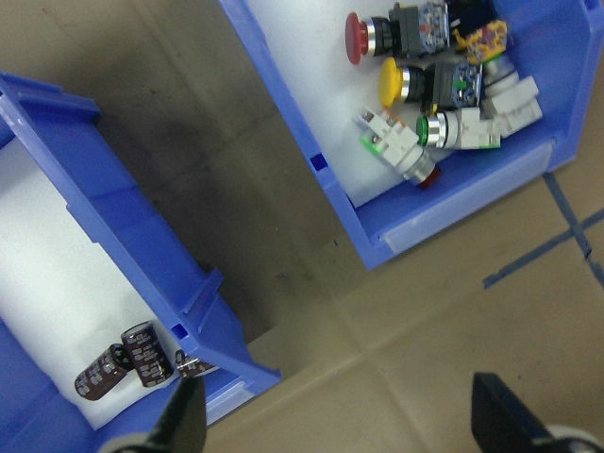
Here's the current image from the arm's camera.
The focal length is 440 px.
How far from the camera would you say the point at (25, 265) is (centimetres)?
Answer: 38.7 cm
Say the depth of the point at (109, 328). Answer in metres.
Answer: 0.401 m
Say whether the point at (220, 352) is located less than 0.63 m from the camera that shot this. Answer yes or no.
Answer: Yes
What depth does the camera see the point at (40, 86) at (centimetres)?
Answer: 31.4 cm
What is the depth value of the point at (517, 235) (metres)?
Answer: 0.424 m
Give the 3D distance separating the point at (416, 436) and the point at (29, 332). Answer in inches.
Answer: 15.5 in
